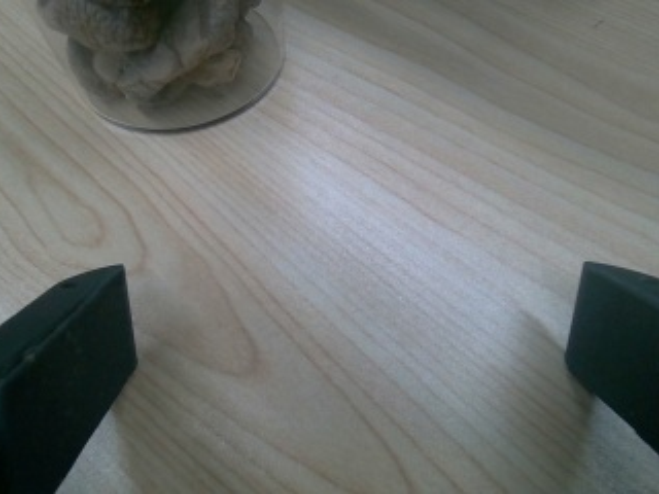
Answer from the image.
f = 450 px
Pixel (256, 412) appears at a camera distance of 0.083 meters.
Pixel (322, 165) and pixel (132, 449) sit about 0.074 meters from each other.
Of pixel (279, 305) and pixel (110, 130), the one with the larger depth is pixel (110, 130).
